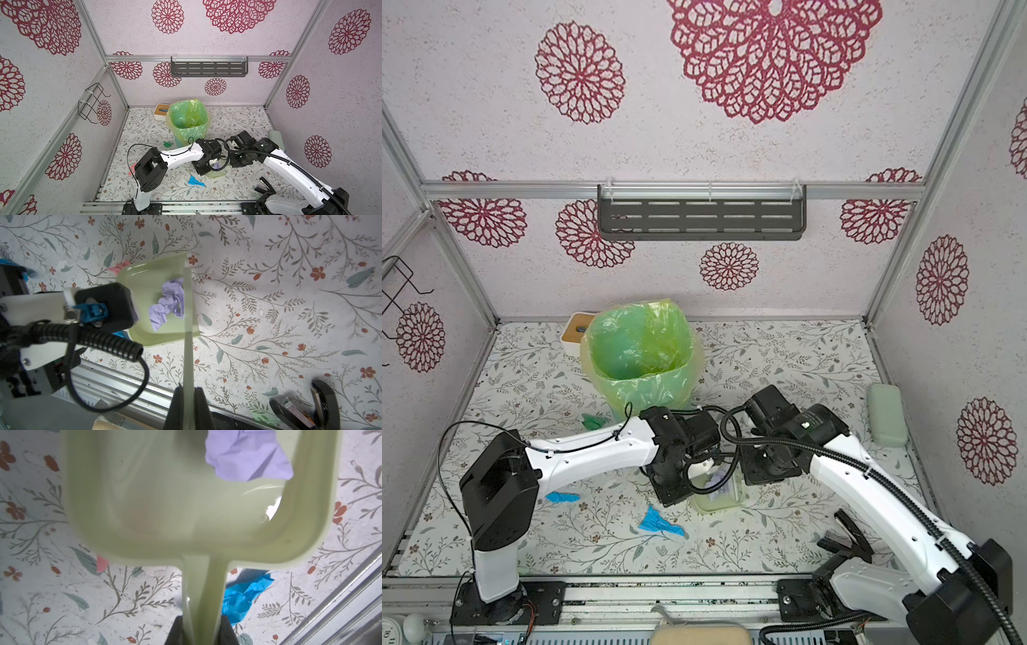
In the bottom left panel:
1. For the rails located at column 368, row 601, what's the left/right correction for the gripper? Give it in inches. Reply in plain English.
The left/right gap between the gripper fingers and the rails located at column 368, row 601 measures 7 inches to the right.
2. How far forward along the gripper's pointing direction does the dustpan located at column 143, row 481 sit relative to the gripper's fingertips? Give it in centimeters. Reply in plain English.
For the fingertips to be even with the dustpan located at column 143, row 481, the arm must advance 4 centimeters.
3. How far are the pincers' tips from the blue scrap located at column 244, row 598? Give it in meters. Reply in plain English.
Right now, the blue scrap located at column 244, row 598 is 0.07 meters from the gripper tips.
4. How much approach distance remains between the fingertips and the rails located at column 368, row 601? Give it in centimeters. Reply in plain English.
In the gripper's forward direction, the gap from the tips to the rails located at column 368, row 601 measures 6 centimeters.
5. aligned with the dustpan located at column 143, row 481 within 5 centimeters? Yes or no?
No.
